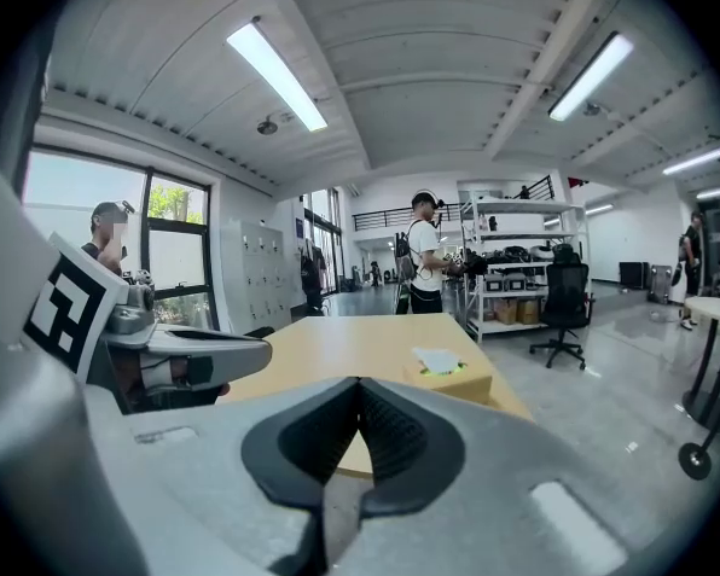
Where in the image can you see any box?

(457, 378)

